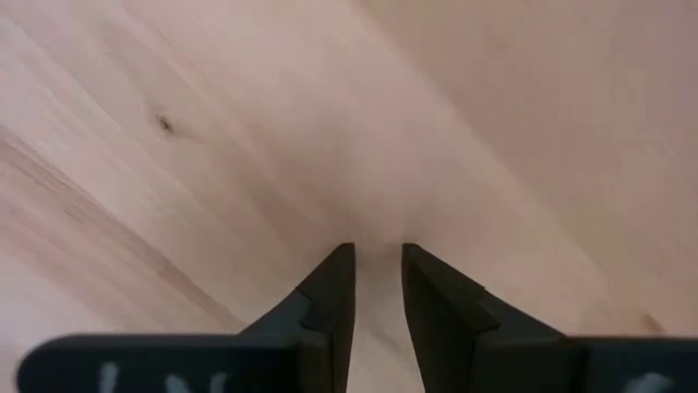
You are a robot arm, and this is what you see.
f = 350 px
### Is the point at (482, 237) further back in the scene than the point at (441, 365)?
Yes

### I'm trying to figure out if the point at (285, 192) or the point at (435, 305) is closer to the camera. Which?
The point at (435, 305), it seems.

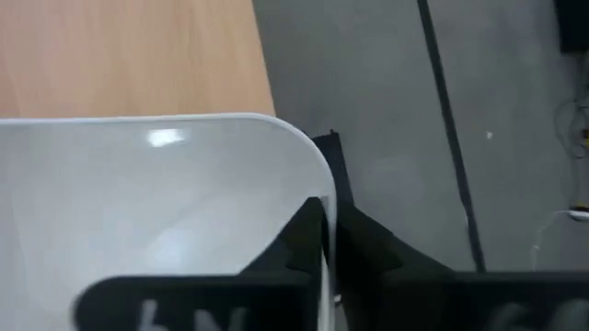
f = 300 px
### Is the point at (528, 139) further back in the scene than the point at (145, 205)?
Yes

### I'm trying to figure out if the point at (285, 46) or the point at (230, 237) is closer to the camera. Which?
The point at (230, 237), it seems.

